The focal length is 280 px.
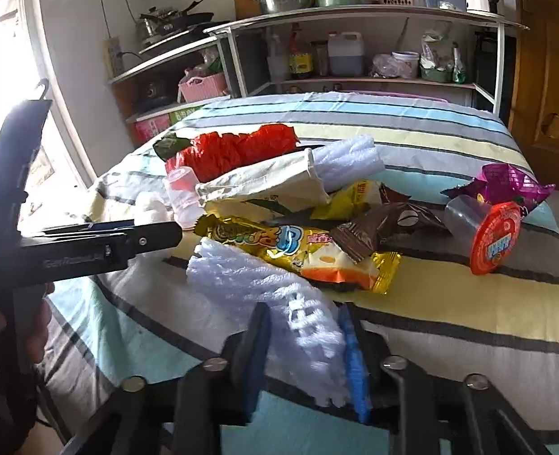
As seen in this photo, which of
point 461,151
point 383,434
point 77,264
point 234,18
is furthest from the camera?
point 234,18

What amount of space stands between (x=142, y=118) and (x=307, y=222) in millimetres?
1392

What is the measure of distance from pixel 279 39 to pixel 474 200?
1.26 m

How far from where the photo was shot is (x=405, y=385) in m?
0.06

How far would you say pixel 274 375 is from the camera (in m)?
0.12

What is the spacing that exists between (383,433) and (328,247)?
3.77 inches

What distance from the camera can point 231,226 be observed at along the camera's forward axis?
0.578ft

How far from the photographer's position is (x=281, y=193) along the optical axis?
16.1 cm

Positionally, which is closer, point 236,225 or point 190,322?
point 190,322

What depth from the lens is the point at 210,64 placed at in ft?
3.23

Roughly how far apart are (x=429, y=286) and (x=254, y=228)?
0.11m

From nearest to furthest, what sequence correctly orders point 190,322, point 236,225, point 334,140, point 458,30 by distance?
point 190,322 < point 236,225 < point 334,140 < point 458,30

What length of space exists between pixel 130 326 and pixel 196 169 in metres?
0.14

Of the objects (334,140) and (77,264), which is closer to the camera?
(77,264)

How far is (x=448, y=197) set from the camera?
18.9 cm

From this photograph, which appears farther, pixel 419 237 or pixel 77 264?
pixel 419 237

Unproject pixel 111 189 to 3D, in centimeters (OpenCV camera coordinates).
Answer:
(-23.6, -5.6, 33.5)

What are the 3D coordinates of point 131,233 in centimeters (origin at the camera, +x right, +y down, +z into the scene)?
(-9.2, 0.3, 15.6)

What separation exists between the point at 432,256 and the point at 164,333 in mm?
170

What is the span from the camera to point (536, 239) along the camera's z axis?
13.6 cm

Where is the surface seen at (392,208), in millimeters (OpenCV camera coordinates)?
(63, -11, 146)

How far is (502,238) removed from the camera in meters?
0.12

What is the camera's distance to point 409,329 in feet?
0.39
